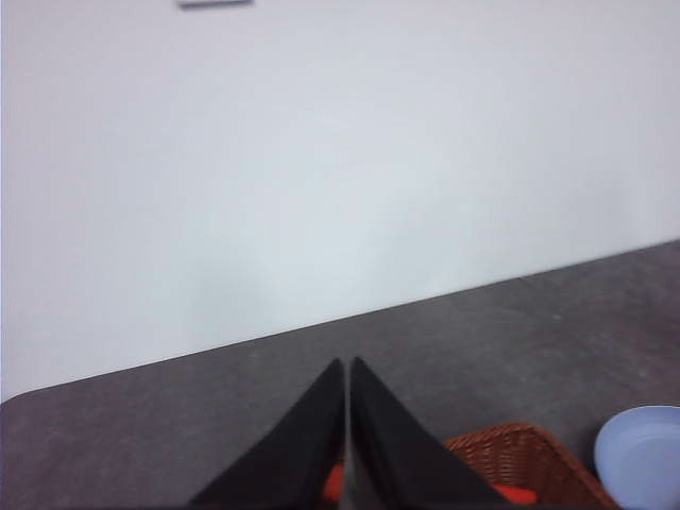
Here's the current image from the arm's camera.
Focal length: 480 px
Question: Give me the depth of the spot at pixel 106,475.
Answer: Roughly 56.2 cm

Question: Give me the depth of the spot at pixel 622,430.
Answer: Roughly 53.9 cm

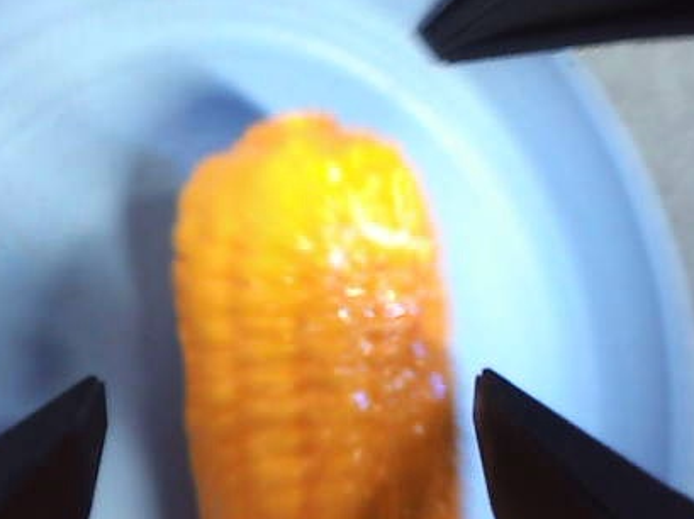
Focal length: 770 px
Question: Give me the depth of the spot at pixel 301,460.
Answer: Roughly 12.6 cm

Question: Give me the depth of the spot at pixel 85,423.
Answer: Roughly 11.1 cm

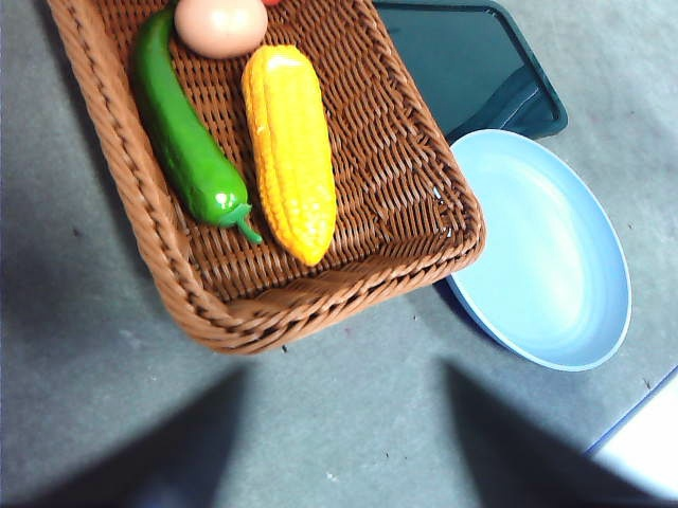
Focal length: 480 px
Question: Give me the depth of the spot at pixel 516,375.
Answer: Roughly 34.9 cm

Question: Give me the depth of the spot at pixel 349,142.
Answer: Roughly 34.1 cm

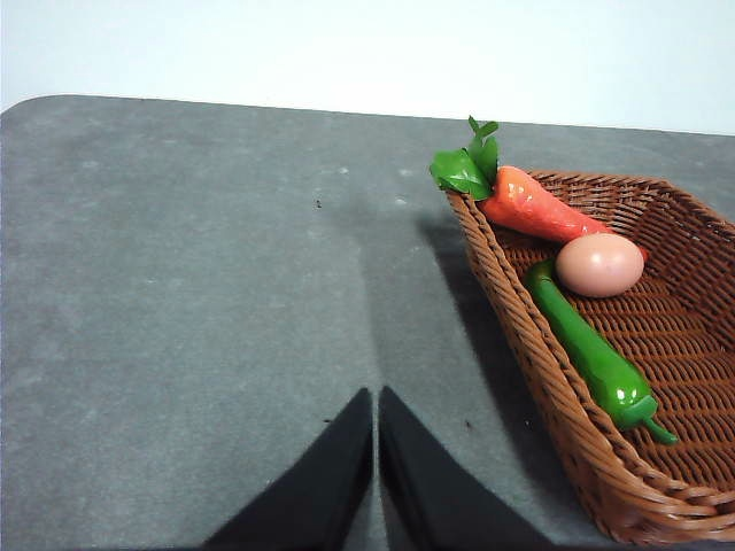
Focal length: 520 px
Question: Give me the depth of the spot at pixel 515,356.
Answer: Roughly 32.6 cm

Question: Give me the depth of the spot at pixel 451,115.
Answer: Roughly 75.1 cm

